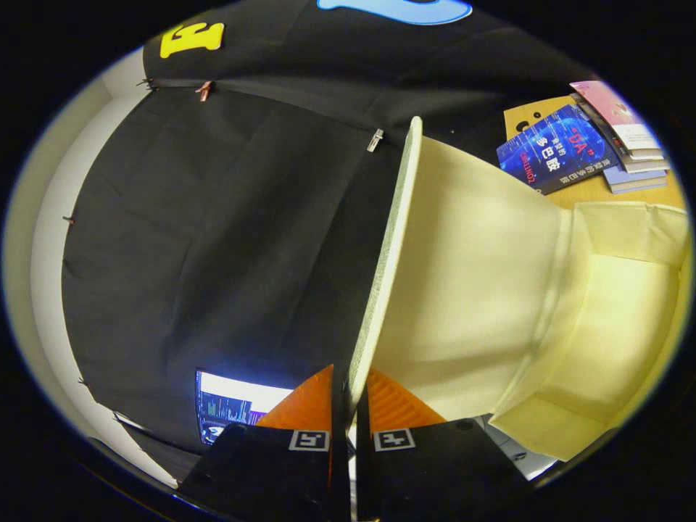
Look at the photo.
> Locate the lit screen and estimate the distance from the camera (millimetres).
(229, 409), 519 millimeters
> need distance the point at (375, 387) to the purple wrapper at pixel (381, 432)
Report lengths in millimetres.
I can't answer that: there isn't a purple wrapper in the photo.
